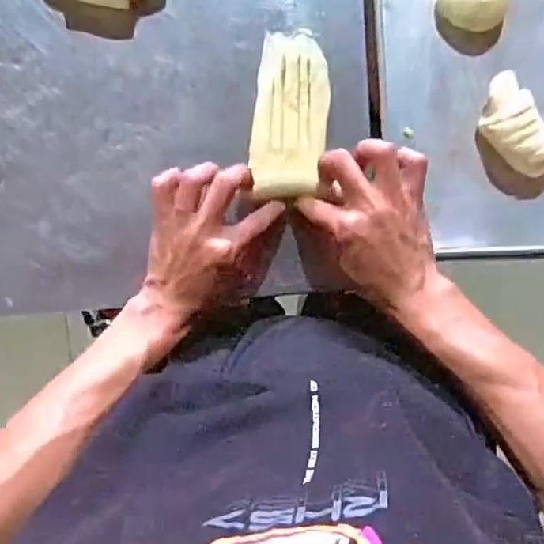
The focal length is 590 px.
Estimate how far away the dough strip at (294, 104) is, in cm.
50.8
